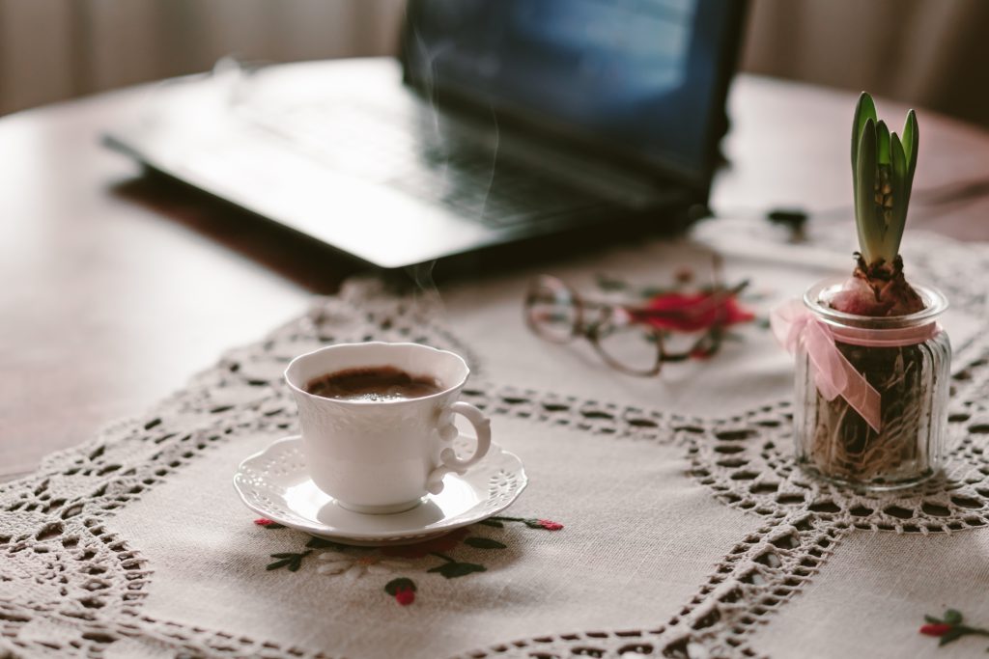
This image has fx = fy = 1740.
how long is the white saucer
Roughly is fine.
12 centimeters

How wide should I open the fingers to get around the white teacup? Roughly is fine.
8 centimeters

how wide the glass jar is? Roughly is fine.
7 centimeters

